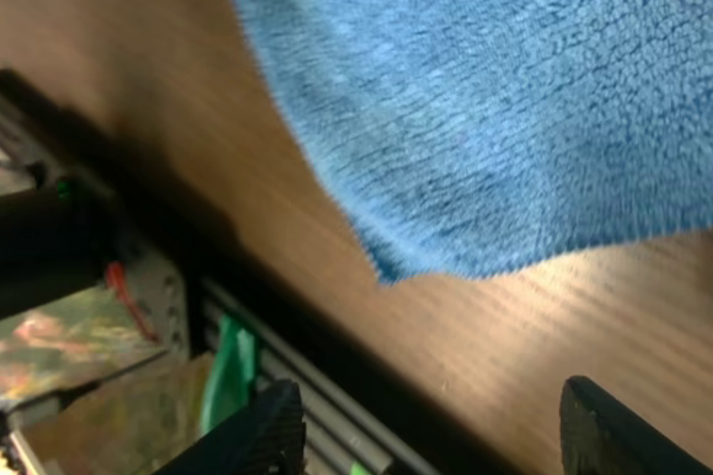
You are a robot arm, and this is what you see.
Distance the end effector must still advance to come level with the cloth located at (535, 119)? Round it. approx. 5 centimeters
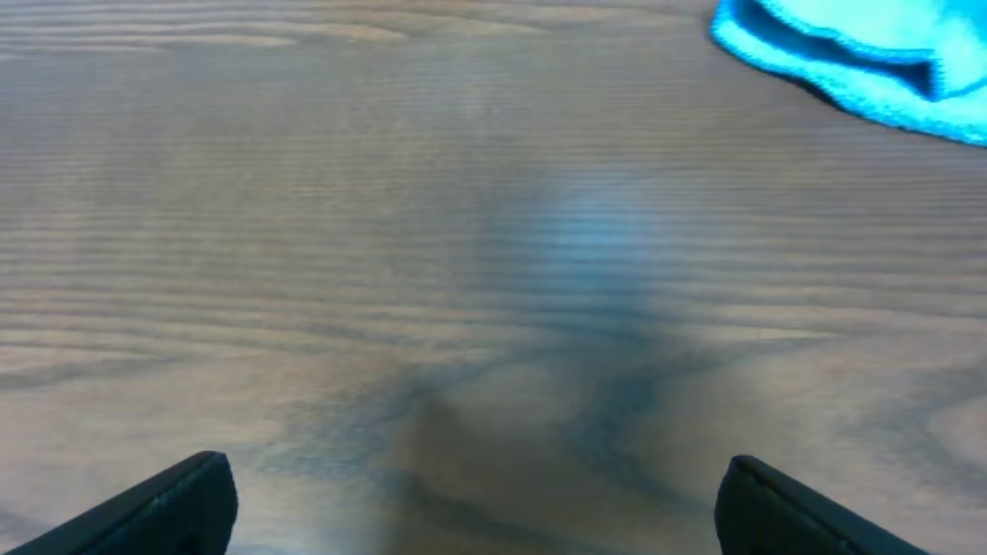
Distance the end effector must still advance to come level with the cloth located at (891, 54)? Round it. approx. 20 centimeters
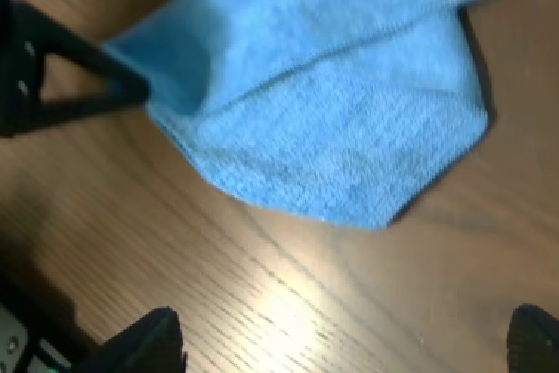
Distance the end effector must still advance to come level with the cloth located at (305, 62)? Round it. approx. 23 centimeters
